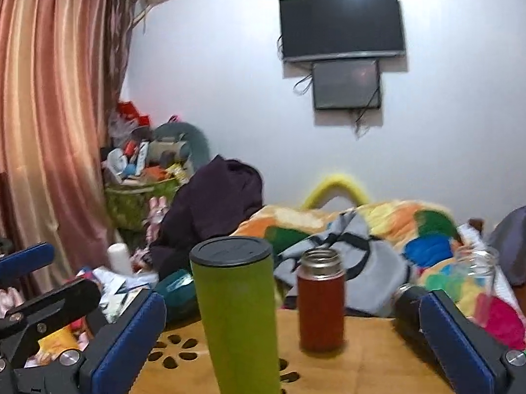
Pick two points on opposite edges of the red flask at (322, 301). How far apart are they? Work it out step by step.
True size ≈ 5.8 cm
Opposite edges: (297, 301), (345, 301)
Apparent size = 345 − 297 = 48 px
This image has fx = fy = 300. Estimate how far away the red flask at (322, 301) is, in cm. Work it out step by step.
Depth = focal length × true size / apparent size = 300 × 5.8 / 48 = 36.2 cm
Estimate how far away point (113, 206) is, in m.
1.865
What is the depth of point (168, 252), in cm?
107.7
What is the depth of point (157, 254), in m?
1.079
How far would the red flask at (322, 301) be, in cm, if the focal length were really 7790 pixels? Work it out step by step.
Depth = focal length × true size / apparent size = 7790 × 5.8 / 48 = 941.3 cm
